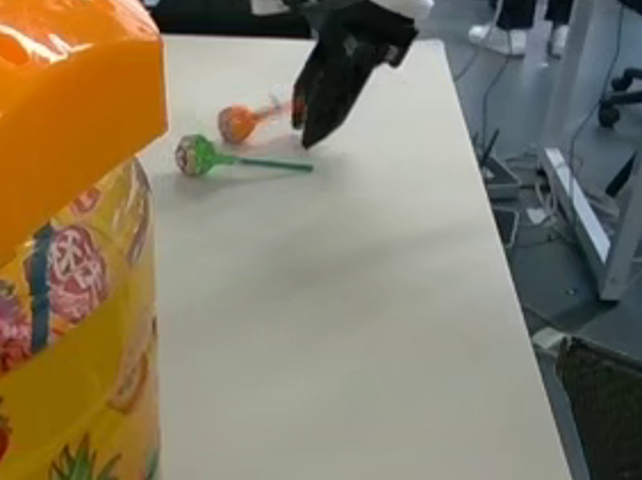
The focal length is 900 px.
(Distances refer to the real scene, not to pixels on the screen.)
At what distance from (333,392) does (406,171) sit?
24.2 centimetres

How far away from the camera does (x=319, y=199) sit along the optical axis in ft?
1.750

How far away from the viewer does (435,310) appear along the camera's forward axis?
430 millimetres

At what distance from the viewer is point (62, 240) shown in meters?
0.130

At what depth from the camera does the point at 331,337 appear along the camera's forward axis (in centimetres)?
40.2

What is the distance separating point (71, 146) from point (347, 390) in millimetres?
261

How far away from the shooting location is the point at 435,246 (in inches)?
19.25

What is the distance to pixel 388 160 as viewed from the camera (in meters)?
0.592

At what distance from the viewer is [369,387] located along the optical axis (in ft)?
1.216

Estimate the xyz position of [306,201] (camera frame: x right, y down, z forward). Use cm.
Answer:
(-1.0, -2.2, 52.9)

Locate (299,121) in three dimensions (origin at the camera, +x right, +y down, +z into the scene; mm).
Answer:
(-14, -71, 555)

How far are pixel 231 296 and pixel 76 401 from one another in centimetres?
28.9

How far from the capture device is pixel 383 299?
1.429ft

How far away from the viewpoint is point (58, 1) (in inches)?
4.97

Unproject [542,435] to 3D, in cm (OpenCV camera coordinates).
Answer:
(8.3, 7.5, 35.2)

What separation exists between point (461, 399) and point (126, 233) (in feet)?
0.814
